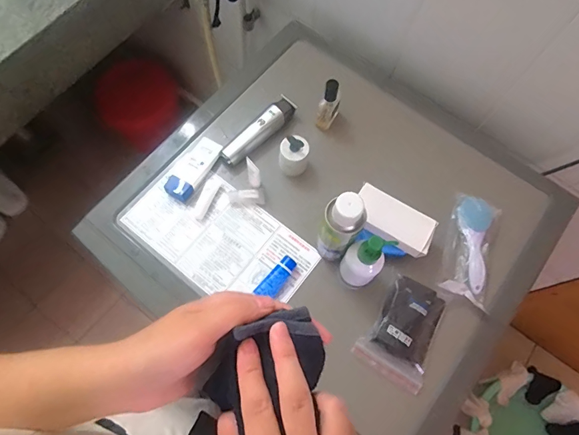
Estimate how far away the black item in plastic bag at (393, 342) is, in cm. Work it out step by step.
Edge pixels: (436, 291), (382, 375)
True span ≈ 13.5 cm
Span in pixels = sqrt((436 - 382)^2 + (375 - 291)^2) = 100 px
Focal length ≈ 400 px
Depth = focal length * true span / span in pixels = 400 * 13.5 / 100 = 54.0 cm
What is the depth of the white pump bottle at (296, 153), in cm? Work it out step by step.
Edge pixels: (294, 134), (294, 177)
True span ≈ 6.5 cm
Span in pixels = 177 - 134 = 43 px
Depth = focal length * true span / span in pixels = 400 * 6.5 / 43 = 60.5 cm
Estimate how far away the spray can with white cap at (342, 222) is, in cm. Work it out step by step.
Edge pixels: (359, 195), (318, 252)
True span ≈ 9.1 cm
Span in pixels = sqrt((359 - 318)^2 + (252 - 195)^2) = 70 px
Depth = focal length * true span / span in pixels = 400 * 9.1 / 70 = 52.0 cm
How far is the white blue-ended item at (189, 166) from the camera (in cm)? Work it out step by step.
Edge pixels: (212, 140), (170, 196)
True span ≈ 11.2 cm
Span in pixels = sqrt((212 - 170)^2 + (196 - 140)^2) = 70 px
Depth = focal length * true span / span in pixels = 400 * 11.2 / 70 = 64.0 cm
